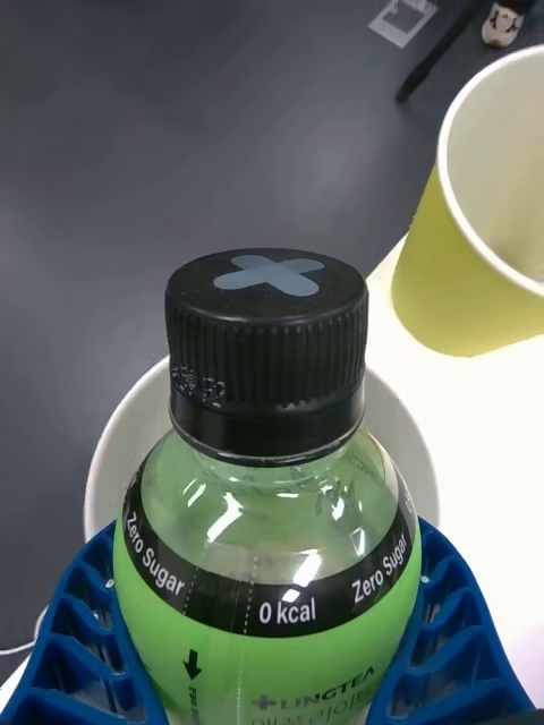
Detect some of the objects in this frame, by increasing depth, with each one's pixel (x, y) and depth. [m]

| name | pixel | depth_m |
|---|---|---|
| white cup | [141, 419] | 0.282 |
| yellow paper cup | [468, 279] | 0.331 |

